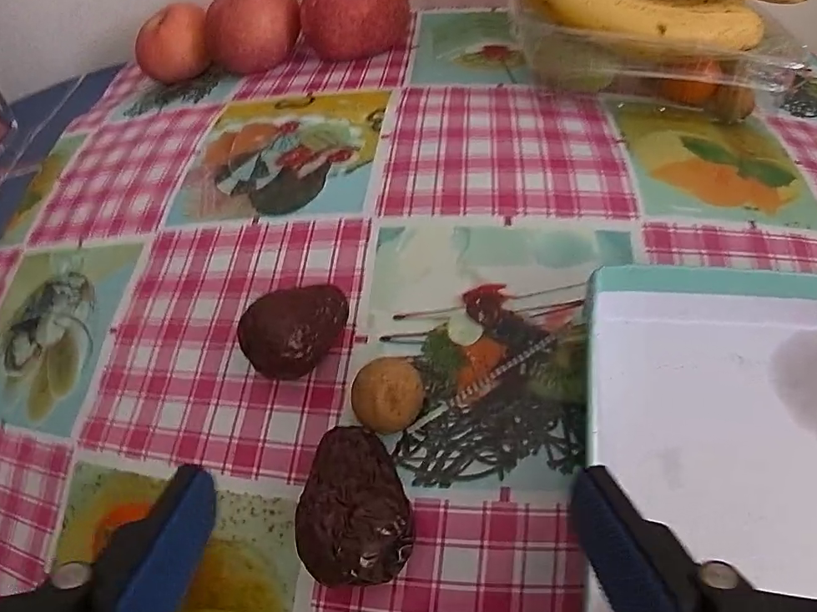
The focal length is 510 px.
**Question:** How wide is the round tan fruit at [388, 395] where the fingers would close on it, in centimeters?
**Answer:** I'd estimate 2.5 centimeters.

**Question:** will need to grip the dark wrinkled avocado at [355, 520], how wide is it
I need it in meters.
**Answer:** About 0.034 meters.

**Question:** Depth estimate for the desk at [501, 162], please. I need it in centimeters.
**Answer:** It's roughly 24.0 centimeters from the lens.

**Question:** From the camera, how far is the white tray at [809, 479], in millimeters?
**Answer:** Roughly 139 millimeters.

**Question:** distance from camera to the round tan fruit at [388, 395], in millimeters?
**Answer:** Its depth is about 168 millimeters.

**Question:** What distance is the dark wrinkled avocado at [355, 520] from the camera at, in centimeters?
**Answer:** 13.8 centimeters, roughly.

